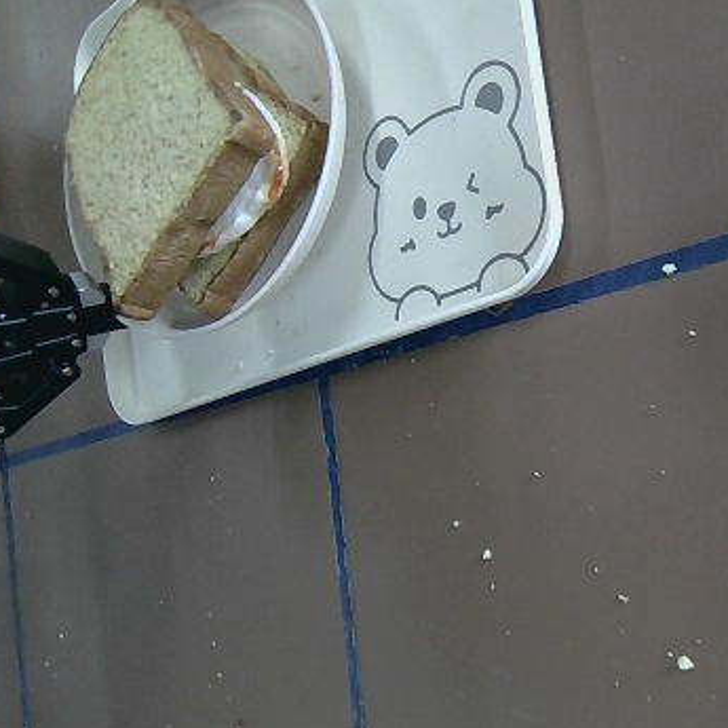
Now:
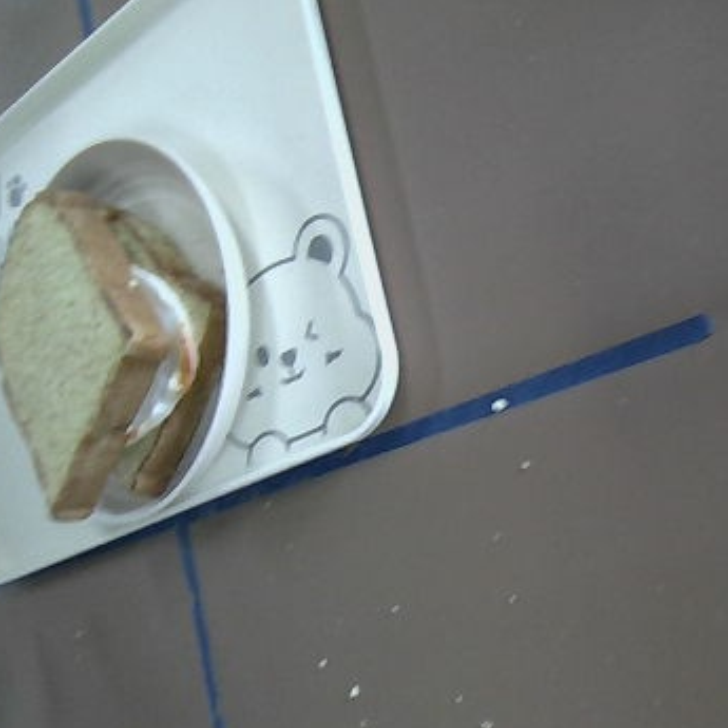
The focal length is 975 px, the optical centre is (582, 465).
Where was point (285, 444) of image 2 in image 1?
[437, 299]
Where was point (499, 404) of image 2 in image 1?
[669, 267]
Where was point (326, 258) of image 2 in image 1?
[494, 108]
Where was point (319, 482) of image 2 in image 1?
[468, 340]
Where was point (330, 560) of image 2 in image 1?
[472, 421]
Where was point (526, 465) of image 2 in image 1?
[693, 332]
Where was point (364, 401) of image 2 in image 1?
[522, 259]
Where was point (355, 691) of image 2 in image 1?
[487, 553]
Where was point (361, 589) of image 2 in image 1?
[503, 453]
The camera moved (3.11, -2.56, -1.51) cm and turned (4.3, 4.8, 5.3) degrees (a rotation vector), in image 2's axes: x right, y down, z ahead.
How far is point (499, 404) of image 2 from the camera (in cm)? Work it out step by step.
Same point in image 1: (669, 267)
Lens distortion: small
Corrected for the turn = (669, 267) rotated by (-4.3, -4.8, -5.3) degrees = (572, 339)
Shift in x = 572 − 499 = 73 px
Pixels from centre = 572 − 582 = -10 px
Depth = (focal length × move right − pixels from centre × move ahead) ÷ shift = (975 × 3.11 − (-10) × (-1.51)) ÷ 73 = (3032.25 − 15.1) ÷ 73 = 3017.15 ÷ 73 = 41.3 cm
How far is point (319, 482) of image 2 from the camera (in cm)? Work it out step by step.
Same point in image 1: (468, 340)
Lens distortion: small
Corrected for the turn = (468, 340) rotated by (-4.3, -4.8, -5.3) degrees = (377, 427)
Shift in x = 377 − 319 = 58 px
Pixels from centre = 377 − 582 = -205 px
Depth = (focal length × move right − pixels from centre × move ahead) ÷ shift = (975 × 3.11 − (-205) × (-1.51)) ÷ 58 = (3032.25 − 309.55) ÷ 58 = 2722.7 ÷ 58 = 46.9 cm
